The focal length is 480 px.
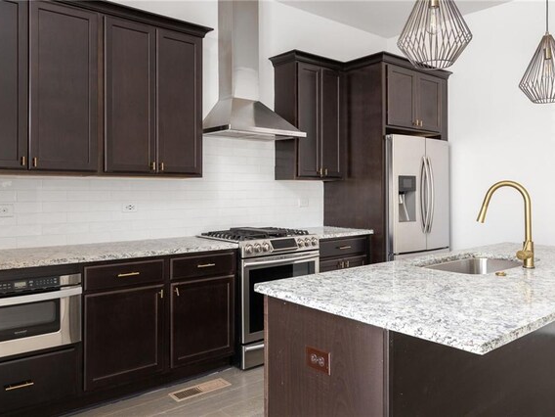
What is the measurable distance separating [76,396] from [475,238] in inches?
156

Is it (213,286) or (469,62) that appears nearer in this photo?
(213,286)

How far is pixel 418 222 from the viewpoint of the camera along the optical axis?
4693 millimetres

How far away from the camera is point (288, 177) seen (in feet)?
15.2

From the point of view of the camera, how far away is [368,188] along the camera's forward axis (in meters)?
4.67

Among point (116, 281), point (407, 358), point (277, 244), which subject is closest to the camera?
point (407, 358)

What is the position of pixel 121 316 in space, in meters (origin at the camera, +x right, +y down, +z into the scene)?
(-0.99, 0.69, 3.09)

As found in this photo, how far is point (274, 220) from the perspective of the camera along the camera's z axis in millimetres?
4798

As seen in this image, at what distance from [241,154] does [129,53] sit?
4.67 feet

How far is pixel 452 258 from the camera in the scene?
284 centimetres

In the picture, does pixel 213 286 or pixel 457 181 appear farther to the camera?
pixel 457 181

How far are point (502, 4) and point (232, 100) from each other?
9.59ft

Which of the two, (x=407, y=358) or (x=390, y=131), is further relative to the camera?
(x=390, y=131)

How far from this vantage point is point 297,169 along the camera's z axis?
15.0 feet

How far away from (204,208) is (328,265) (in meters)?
1.22

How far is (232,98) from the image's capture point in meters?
4.05

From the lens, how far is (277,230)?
4.20 metres

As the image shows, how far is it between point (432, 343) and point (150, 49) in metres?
2.84

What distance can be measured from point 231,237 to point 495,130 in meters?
2.93

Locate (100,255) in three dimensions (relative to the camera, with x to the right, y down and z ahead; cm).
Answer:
(-109, 29, 298)

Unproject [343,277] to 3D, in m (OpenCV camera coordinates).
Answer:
(0.30, 0.31, 2.18)

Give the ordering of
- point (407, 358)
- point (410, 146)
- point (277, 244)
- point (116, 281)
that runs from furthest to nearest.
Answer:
point (410, 146) → point (277, 244) → point (116, 281) → point (407, 358)

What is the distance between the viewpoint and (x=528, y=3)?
4.56 m
